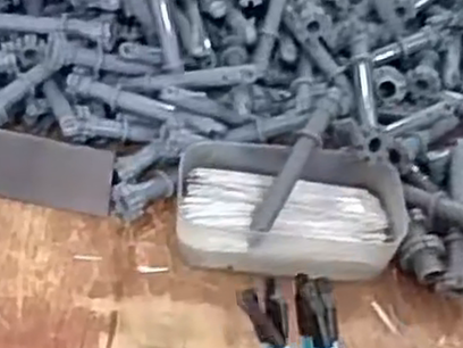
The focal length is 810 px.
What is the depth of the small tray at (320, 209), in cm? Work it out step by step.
Edge pixels: (176, 203), (409, 221)
Physical span ≈ 12.6 cm
Apparent span = √((409 − 176)² + (221 − 203)²) = 234 px
Distance from the camera = focal length × physical span / apparent span = 810 × 12.6 / 234 = 43.6 cm
